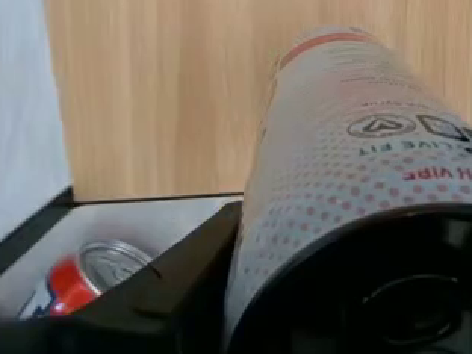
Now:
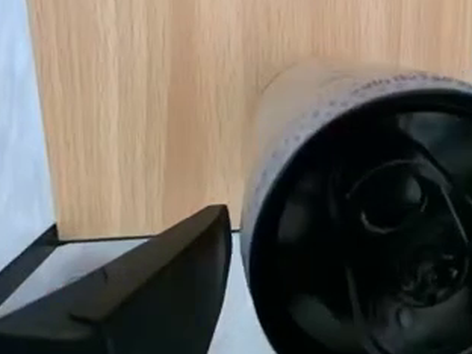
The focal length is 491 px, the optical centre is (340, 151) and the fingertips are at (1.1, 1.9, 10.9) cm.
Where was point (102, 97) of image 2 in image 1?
[113, 63]
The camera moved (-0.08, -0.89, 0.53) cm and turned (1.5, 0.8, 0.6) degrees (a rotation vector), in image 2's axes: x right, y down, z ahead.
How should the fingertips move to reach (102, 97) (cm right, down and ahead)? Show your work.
Match in image 1: (113, 63)
Lens distortion: small
Without the rotation = (113, 63) rotated by (-1.5, -0.8, -0.6) degrees = (105, 78)
Parallax in y = 78 − 97 = -19 px
Pixels from centre = 78 − 151 = -73 px
Depth = (focal length × move down − pixels from centre × move ahead) / parallax = (491 × (-0.89) − (-73) × 0.53) / (-19) = (-436.99 − (-38.69)) / (-19) = -398.3 / (-19) = 21.0 cm
Right of the camera = (x − centre x) × depth / focal length = (102 − 340) × 21.0 / 491 = -10.2 cm
Down from the camera = (y − centre y) × depth / focal length = (97 − 151) × 21.0 / 491 = -2.3 cm
From the fingertips = (right, down, depth) − fingertips = (-10.2, -2.3, 21.0) − (1.1, 1.9, 10.9) = (-11.3, -4.2, 10.1) cm
Would the fingertips close on that exact spot? no
